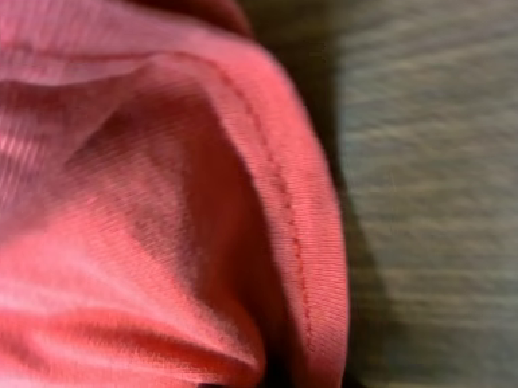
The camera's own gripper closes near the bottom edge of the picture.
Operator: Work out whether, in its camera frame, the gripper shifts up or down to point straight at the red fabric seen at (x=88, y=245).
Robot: up
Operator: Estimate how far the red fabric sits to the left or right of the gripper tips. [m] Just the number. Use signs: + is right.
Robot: -0.034
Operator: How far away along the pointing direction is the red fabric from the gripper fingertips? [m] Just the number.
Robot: 0.006
